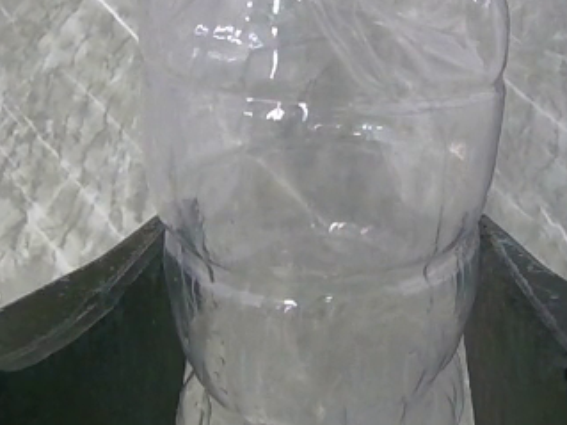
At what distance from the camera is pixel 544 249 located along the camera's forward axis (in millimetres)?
328

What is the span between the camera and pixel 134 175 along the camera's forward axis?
373 mm

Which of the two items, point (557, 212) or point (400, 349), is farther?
point (557, 212)

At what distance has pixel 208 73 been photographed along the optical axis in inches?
3.80

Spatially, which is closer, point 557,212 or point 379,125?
point 379,125

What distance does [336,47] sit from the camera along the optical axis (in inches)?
3.57

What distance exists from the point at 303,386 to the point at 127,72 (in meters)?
0.32

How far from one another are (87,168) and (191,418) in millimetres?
281

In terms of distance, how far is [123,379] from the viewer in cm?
10.3

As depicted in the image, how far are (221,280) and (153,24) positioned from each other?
0.128 ft

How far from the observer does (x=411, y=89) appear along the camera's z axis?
0.303ft

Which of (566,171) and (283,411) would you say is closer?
(283,411)

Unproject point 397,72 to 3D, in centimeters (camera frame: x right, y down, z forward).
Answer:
(1.5, -1.9, 9.2)

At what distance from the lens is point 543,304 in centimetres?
9.2

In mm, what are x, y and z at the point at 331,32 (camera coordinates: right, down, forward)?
(6, -24, 91)

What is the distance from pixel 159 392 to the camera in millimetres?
120
